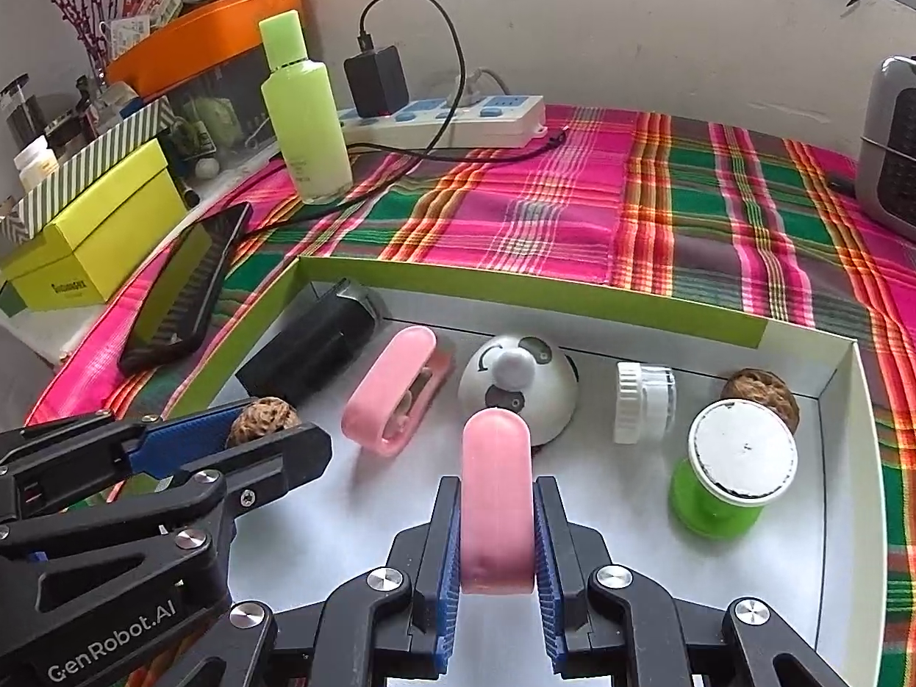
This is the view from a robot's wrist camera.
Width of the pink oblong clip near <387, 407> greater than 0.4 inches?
yes
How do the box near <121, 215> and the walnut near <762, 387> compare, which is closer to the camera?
the walnut
